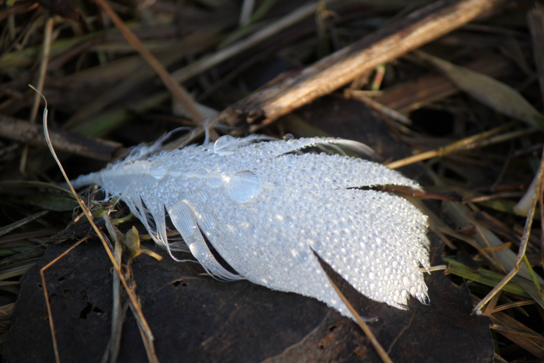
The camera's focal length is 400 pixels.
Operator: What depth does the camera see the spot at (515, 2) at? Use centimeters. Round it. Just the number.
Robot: 8
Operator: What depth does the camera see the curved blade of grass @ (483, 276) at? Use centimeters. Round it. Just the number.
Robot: 6
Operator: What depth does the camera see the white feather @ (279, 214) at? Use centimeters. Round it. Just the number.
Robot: 5
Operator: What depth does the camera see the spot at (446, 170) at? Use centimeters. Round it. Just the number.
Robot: 8
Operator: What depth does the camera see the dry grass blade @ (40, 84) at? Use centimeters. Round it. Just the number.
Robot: 7
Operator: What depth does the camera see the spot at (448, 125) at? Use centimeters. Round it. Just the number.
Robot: 8
